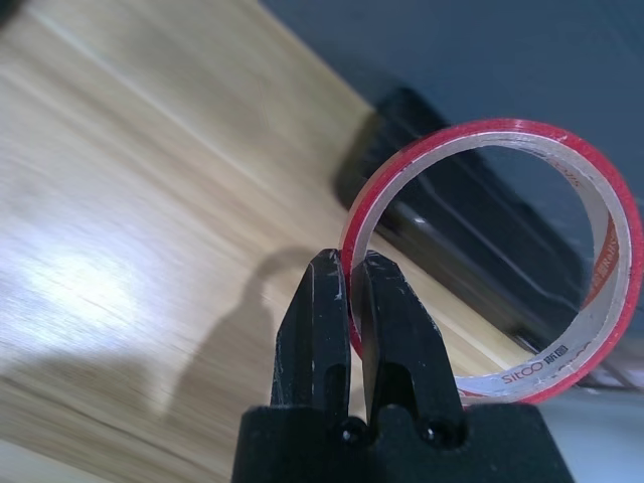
Input: How far is point x=200, y=400 from me, looking through this camera?
Output: 158 mm.
Input: What's the camera depth reading for point x=238, y=189?
Output: 192 mm.
Input: Estimate the distance between the camera and point x=622, y=166.
Output: 229 mm.
Input: Which is closer to where the photo was taken from, point x=520, y=323 or point x=398, y=137?
Output: Point x=398, y=137.
Input: Can you estimate how far point x=520, y=323 is from point x=264, y=67?
Output: 218 mm.
